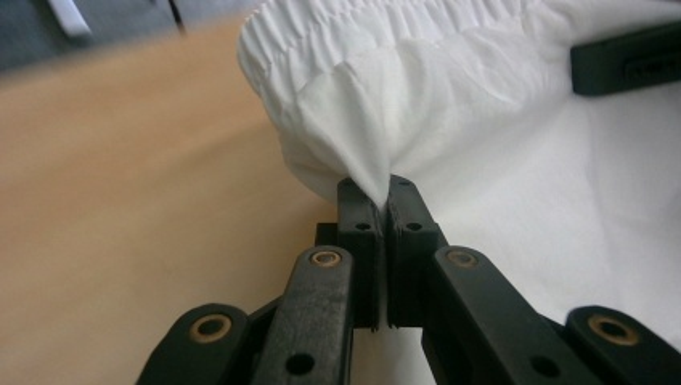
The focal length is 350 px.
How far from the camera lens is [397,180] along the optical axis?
0.115 metres

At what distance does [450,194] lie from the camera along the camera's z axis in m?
0.160

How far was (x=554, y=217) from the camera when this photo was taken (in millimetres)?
171

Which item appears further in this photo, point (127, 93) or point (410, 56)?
point (127, 93)

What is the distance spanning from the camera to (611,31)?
0.540 feet

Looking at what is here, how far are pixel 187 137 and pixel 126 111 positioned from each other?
0.167 feet

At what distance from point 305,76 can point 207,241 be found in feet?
0.405

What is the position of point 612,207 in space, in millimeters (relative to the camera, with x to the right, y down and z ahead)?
(138, 8, 175)

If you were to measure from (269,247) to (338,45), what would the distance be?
12.3 cm

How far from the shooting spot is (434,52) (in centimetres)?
13.3

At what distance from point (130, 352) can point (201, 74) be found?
0.201 meters

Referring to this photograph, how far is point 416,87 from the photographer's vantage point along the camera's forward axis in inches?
5.00

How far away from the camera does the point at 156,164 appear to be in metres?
0.224

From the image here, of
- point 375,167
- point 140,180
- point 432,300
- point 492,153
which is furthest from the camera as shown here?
point 140,180

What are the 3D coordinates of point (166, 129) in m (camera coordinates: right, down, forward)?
(-0.121, -0.044, 0.240)

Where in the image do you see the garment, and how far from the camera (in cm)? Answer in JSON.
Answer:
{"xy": [450, 121], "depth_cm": 13.8}

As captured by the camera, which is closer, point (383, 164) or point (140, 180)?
point (383, 164)

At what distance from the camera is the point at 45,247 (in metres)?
0.188
